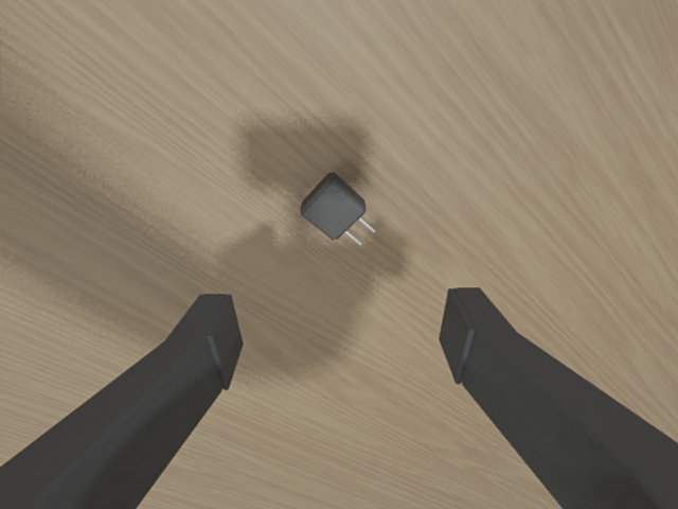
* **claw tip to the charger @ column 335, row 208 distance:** 10.9 cm
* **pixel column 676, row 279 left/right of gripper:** right
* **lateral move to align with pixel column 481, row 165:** right by 9.1 cm
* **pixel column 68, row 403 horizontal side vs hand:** left
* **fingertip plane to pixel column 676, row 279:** 13.1 cm
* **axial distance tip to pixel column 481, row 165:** 12.8 cm
